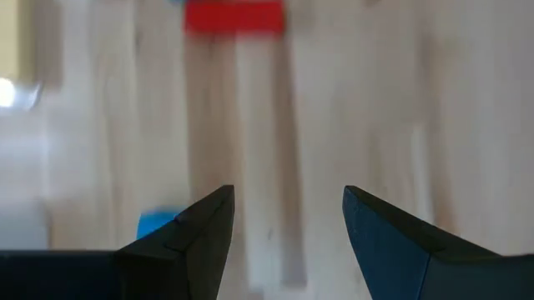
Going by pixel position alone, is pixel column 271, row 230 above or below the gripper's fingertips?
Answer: below
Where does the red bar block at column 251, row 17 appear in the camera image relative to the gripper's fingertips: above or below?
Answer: above
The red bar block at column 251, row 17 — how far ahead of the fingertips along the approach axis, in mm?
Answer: ~124 mm
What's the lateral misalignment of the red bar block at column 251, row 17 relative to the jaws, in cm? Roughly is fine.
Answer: 2 cm to the left
